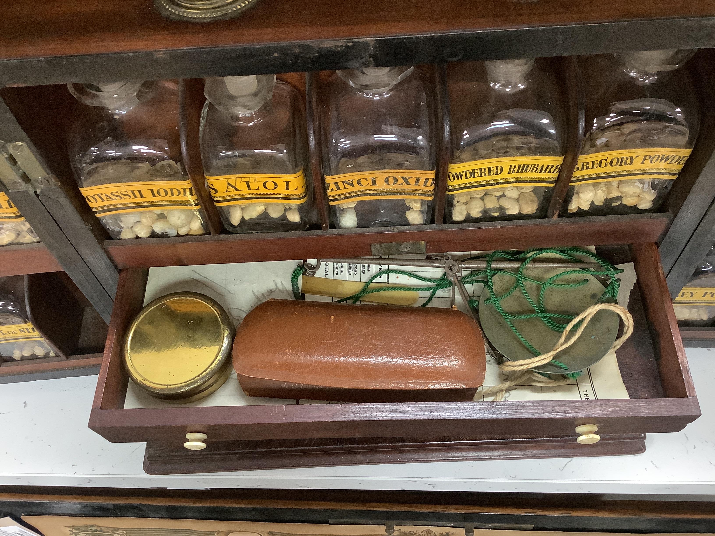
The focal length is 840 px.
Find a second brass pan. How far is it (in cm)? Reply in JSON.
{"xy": [539, 329], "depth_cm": 44.1}
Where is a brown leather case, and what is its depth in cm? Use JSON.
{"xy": [357, 353], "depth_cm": 40.5}
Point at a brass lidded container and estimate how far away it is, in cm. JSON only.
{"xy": [179, 346], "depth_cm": 42.8}
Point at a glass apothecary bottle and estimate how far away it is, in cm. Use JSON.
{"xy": [633, 131], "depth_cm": 37.1}
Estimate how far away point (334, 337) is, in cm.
40.8
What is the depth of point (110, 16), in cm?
32.5
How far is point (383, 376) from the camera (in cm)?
40.1
